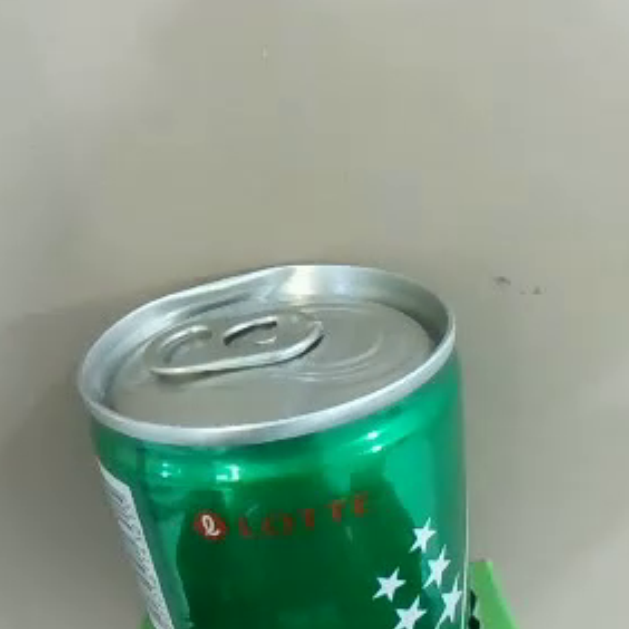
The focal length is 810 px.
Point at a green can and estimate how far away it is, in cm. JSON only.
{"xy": [275, 407], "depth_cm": 10.1}
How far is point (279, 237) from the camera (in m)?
0.13
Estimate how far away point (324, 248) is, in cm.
13.2
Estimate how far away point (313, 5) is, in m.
0.11
